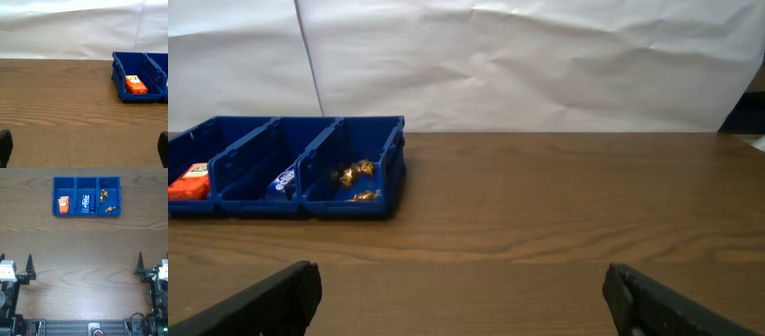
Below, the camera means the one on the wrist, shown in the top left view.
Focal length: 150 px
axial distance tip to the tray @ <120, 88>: 10.7 inches
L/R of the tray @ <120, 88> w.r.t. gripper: right
